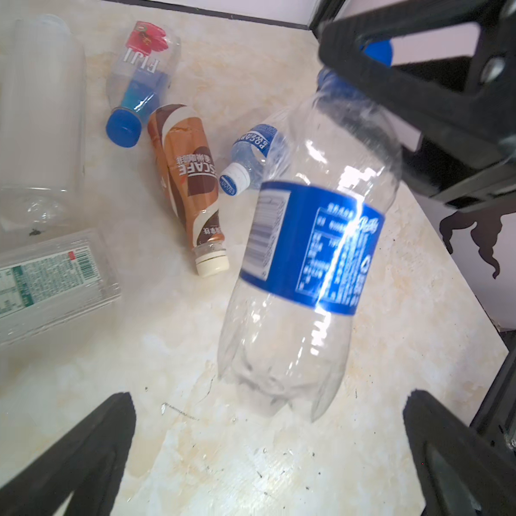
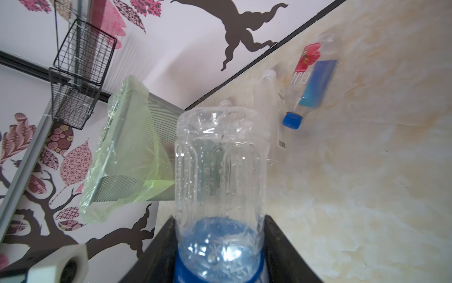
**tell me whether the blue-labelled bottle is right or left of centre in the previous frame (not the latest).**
left

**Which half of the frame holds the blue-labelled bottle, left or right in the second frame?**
right

